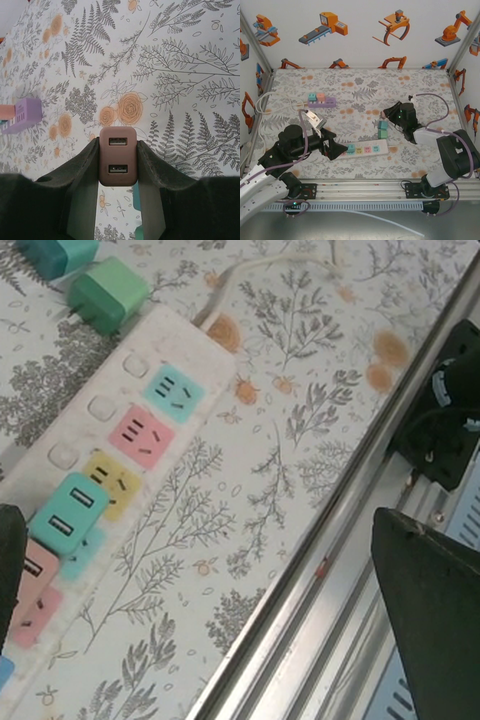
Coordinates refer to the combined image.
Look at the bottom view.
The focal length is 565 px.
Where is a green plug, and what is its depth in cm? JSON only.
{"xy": [109, 295], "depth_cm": 39.9}
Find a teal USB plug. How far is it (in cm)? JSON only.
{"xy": [70, 513], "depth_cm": 27.7}
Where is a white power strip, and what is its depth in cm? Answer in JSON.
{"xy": [125, 433], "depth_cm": 35.8}
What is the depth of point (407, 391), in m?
0.52
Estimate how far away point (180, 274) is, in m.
0.47
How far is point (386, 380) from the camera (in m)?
0.51
